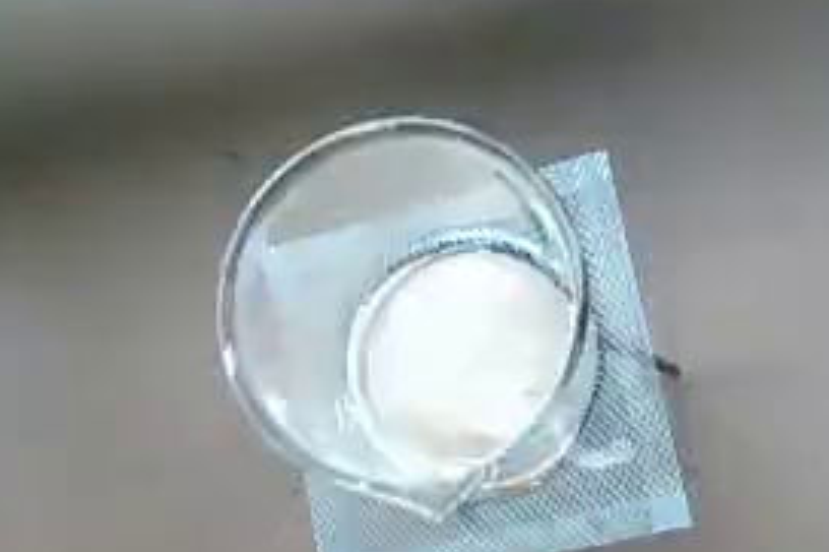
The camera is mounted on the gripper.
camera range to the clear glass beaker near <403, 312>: 39.9 cm
